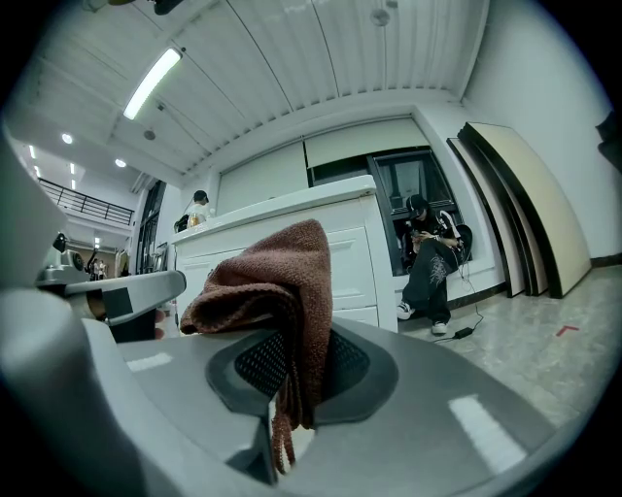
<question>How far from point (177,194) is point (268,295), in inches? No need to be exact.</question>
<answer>171 in</answer>
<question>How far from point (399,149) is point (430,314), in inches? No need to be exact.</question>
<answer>76 in</answer>
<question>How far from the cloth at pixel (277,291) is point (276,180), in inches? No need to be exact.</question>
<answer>89 in</answer>
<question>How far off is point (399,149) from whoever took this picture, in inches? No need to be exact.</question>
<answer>61 in</answer>
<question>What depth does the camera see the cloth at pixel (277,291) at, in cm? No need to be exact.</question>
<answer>7 cm</answer>
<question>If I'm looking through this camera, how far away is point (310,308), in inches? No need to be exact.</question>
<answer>3 in</answer>
